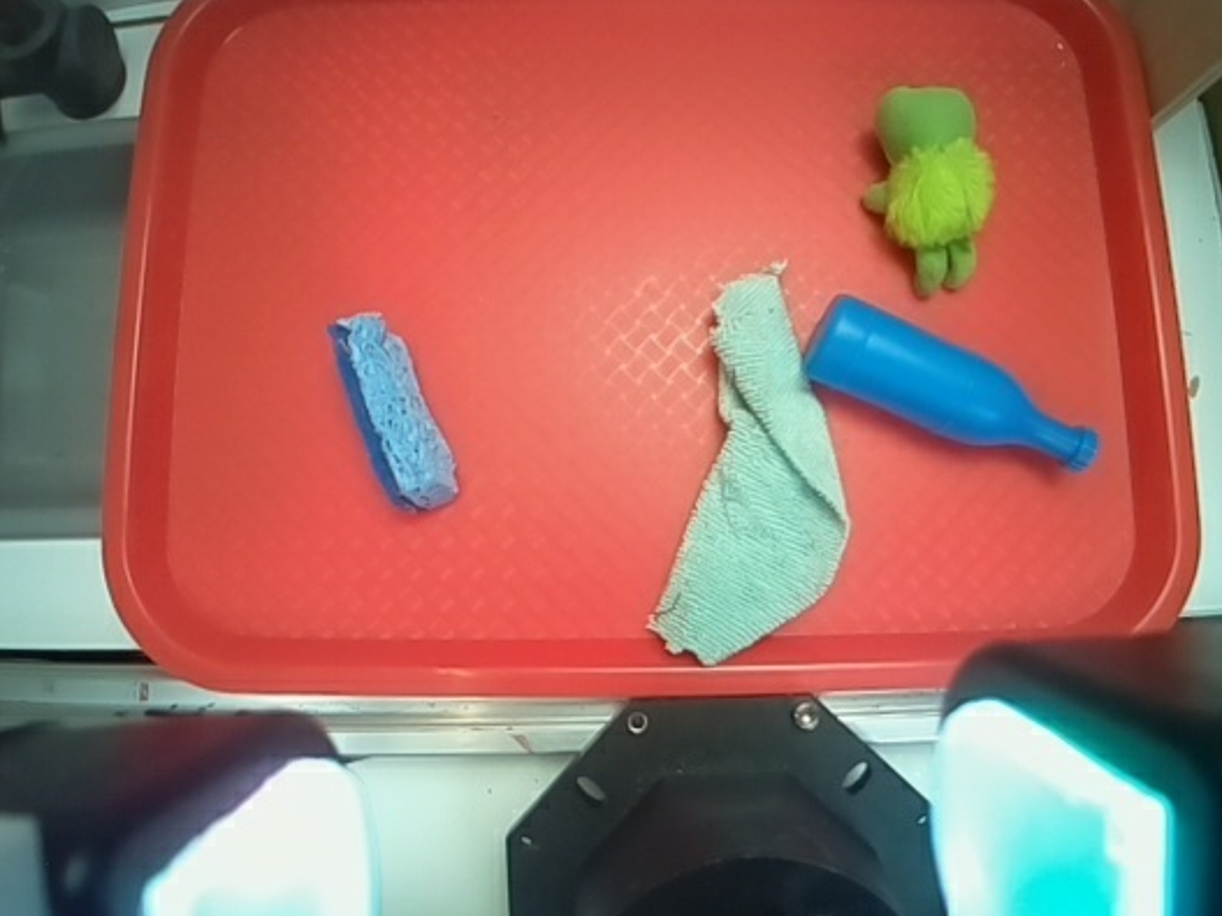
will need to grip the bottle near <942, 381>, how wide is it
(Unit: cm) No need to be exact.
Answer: Approx. 3 cm.
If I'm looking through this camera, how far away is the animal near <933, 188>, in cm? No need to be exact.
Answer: Approx. 27 cm.
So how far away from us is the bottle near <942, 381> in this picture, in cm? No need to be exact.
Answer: Approx. 27 cm.
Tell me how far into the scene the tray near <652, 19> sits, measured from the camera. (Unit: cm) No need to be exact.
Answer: Approx. 31 cm.
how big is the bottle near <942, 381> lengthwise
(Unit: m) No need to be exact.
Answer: Approx. 0.11 m.
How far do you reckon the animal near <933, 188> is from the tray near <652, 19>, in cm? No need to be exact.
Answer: Approx. 13 cm.
